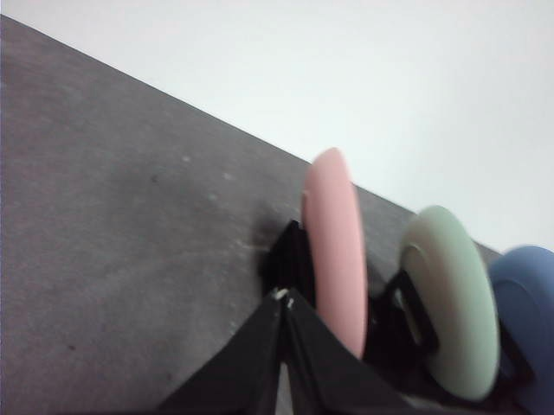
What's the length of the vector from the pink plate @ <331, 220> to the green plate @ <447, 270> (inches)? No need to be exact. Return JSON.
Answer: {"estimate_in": 5}
